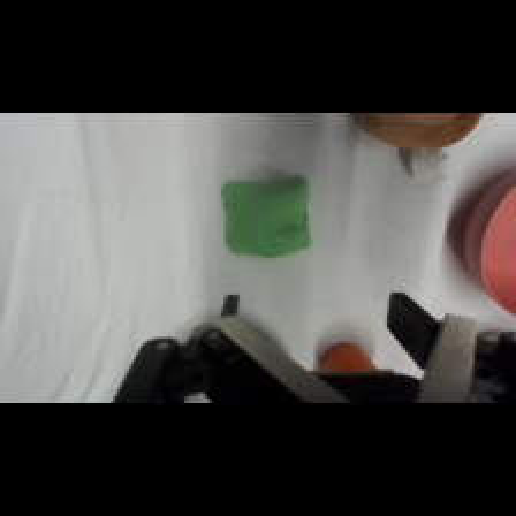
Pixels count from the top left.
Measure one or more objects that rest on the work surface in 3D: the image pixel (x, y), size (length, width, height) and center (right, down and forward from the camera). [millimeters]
green cloth: [268, 219]; [94, 80, 34]; [11, -43, 307] mm

